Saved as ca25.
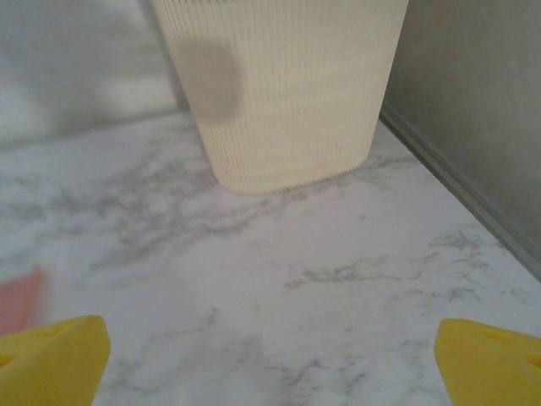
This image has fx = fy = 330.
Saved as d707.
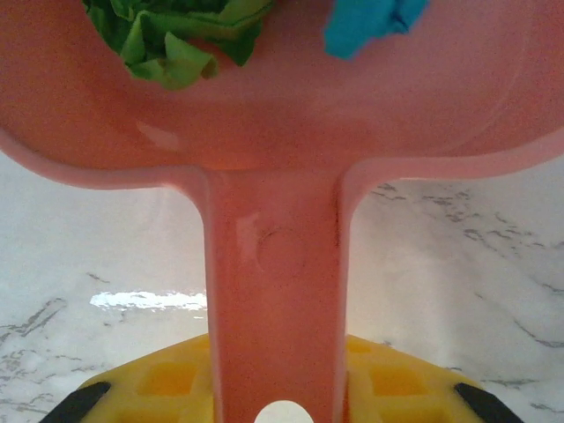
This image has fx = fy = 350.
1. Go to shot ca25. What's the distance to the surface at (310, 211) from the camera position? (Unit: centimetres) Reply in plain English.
Looking through the camera, the surface at (310, 211) is about 35.3 centimetres away.
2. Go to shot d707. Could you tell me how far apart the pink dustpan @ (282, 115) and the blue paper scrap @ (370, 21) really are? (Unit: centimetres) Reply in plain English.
The Euclidean distance from the pink dustpan @ (282, 115) to the blue paper scrap @ (370, 21) measures 3.3 centimetres.
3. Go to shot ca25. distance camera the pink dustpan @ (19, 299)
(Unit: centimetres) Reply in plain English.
Relative to the camera, the pink dustpan @ (19, 299) sits at a depth of 30.4 centimetres.
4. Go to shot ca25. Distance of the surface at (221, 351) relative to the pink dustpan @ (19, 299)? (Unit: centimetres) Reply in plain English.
The surface at (221, 351) lies at a distance from the pink dustpan @ (19, 299) of about 20.0 centimetres.
